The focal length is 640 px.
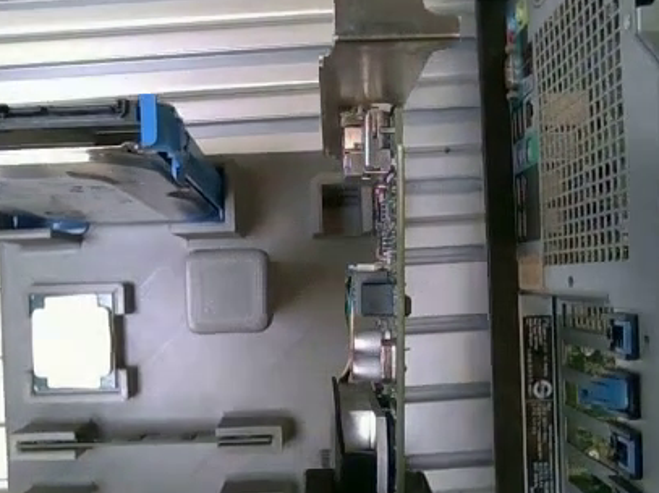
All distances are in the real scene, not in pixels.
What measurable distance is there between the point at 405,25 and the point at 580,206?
0.508ft

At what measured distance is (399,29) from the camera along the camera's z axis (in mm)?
139

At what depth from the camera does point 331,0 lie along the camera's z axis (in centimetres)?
37.5

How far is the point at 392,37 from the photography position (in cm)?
13.9

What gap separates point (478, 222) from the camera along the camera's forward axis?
368mm

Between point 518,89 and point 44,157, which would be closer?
point 44,157

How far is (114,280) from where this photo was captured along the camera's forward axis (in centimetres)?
35.5

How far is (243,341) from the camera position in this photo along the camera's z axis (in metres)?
0.355

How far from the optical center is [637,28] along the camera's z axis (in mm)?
215

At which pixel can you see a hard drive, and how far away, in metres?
(44, 167), 0.220 metres

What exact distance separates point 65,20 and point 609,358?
336mm

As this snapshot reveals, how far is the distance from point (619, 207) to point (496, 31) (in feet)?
0.521

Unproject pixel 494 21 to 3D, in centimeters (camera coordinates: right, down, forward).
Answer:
(8.8, -12.0, 35.2)

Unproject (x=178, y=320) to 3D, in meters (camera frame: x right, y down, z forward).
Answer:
(-0.084, 0.042, 0.355)

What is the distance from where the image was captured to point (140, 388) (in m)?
0.352

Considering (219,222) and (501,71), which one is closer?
(219,222)

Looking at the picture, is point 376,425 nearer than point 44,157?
Yes

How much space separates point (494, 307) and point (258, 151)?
0.519 feet

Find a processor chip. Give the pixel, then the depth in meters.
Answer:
[75, 341], 0.339 meters
